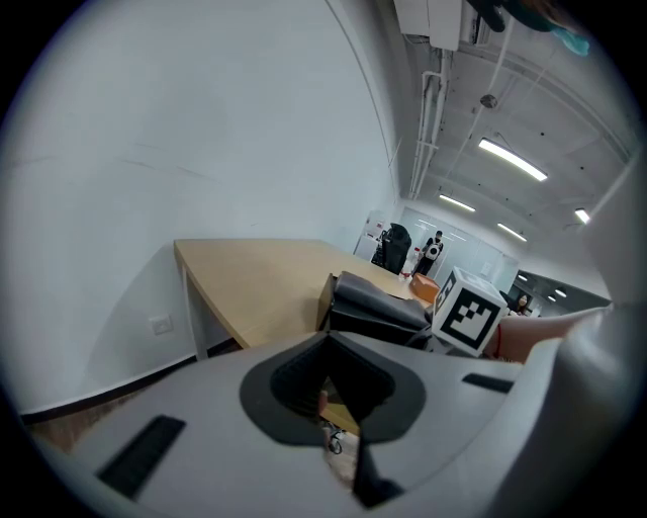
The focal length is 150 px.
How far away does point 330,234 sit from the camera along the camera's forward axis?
1380 mm

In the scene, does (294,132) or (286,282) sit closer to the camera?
(286,282)

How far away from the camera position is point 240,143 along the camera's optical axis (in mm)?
424

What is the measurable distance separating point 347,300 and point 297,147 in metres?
0.739

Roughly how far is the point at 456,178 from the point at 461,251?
2229mm

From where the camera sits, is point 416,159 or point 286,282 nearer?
point 286,282

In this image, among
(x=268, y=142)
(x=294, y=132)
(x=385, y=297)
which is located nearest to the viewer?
(x=385, y=297)

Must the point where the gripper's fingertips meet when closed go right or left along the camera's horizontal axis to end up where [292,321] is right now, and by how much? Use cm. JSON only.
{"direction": "left", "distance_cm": 7.1}

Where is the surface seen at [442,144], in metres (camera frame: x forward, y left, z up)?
(2.331, -2.534, 2.493)

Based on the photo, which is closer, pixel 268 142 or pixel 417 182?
pixel 268 142

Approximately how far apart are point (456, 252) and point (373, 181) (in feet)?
13.865

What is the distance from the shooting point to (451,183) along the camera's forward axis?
3.372 metres

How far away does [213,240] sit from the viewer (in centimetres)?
49.6

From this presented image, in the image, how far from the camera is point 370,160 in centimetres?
141.8

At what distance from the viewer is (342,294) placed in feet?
0.951

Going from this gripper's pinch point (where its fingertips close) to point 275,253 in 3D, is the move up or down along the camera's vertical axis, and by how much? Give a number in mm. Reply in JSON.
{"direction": "up", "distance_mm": 78}

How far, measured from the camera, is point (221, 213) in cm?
50.0

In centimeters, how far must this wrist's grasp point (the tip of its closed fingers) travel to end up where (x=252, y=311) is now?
22.1

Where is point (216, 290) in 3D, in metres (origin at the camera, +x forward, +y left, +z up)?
(0.276, 0.225, -0.065)

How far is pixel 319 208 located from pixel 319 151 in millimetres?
387

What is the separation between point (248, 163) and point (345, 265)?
2.055ft

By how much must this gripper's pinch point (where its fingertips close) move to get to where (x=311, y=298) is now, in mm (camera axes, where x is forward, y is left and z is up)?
(273, 41, -48)

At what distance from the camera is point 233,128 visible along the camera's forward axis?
1.228ft

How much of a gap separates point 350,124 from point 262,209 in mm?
892

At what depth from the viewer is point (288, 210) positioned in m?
0.803

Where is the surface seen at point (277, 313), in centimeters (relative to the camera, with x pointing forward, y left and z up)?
(29.1, 9.5, -10.8)

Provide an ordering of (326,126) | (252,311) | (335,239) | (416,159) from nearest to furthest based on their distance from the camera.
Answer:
(252,311)
(326,126)
(335,239)
(416,159)
